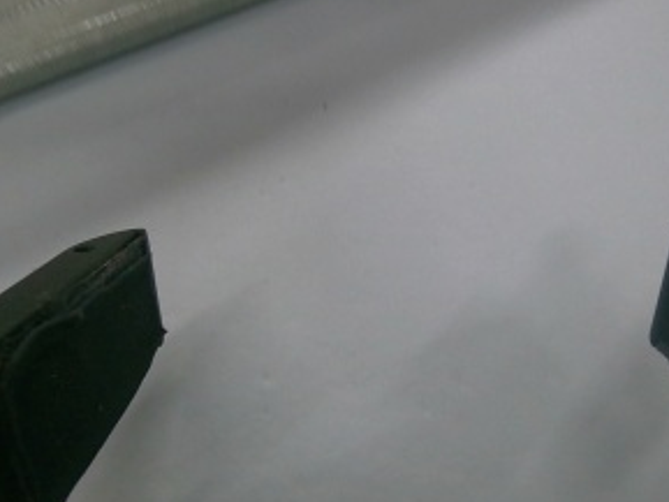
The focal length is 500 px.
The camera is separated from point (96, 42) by 0.145 m.
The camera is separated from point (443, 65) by 0.151 m.
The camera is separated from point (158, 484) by 0.099 m.
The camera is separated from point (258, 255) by 0.121 m.
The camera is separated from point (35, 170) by 0.132 m.
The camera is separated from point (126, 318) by 0.080 m.
